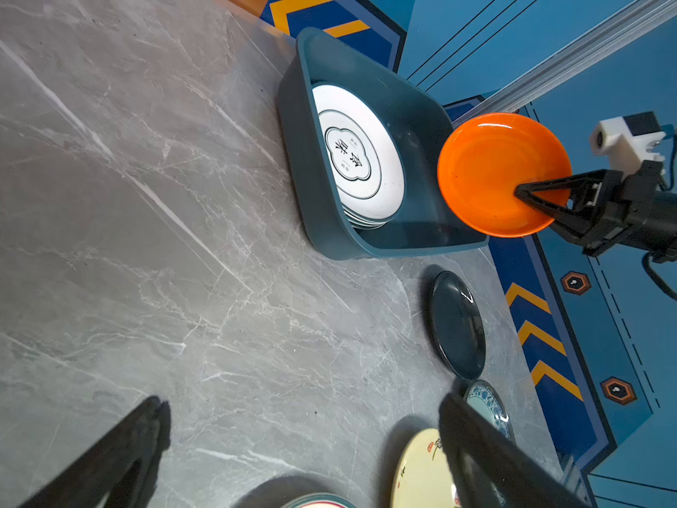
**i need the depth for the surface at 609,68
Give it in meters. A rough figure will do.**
0.62 meters.

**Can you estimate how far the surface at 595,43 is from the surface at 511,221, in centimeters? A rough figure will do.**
Straight line: 49 centimeters.

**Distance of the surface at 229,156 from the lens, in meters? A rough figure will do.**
Around 0.27 meters.

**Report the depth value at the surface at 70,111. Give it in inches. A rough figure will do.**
About 7 inches from the camera.

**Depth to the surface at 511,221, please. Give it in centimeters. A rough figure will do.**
Its depth is about 39 centimeters.

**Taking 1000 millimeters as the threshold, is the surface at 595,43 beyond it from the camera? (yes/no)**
no

